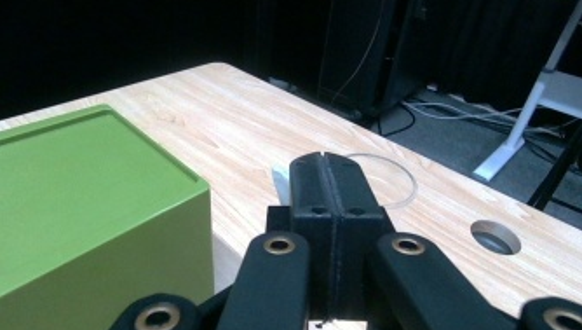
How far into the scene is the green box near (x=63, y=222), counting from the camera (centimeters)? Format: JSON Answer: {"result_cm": 19.3}
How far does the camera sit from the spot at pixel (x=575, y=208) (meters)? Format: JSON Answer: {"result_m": 1.209}
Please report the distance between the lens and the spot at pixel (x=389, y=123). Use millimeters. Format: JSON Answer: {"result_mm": 1892}
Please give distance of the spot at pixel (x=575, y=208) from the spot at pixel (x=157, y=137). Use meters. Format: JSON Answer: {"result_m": 1.304}
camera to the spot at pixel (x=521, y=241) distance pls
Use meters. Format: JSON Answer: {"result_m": 0.400}
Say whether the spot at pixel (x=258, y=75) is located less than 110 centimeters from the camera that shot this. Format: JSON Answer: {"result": false}
